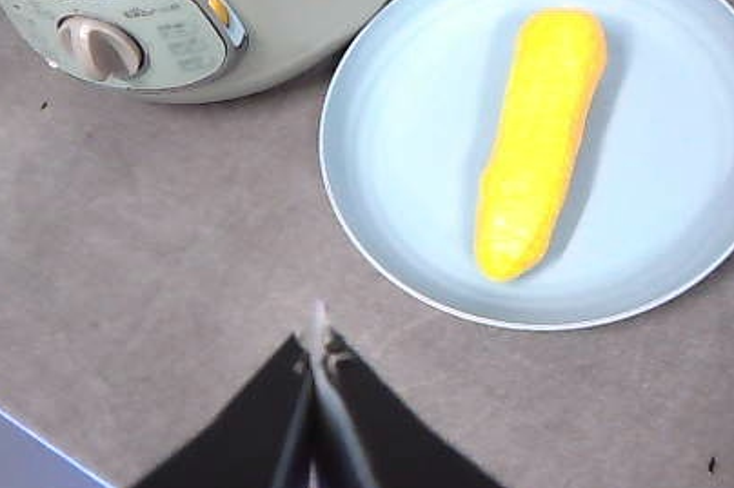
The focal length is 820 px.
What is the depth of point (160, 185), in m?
0.436
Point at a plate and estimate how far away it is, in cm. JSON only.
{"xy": [684, 136], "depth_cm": 36.6}
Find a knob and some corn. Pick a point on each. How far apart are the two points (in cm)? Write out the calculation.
Knob: pixel (106, 51), depth: about 35.5 cm
Corn: pixel (562, 55), depth: about 36.1 cm
Offset in the image plane: about 19.9 cm
Depth offset = 36.1 - 35.5 = 0.6 cm
Straight-line distance = sqrt(offset in the image plane^2 + depth offset^2) = sqrt(19.9^2 + 0.6^2) = 19.9 cm
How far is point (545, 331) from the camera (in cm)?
34.9
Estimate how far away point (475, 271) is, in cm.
36.5
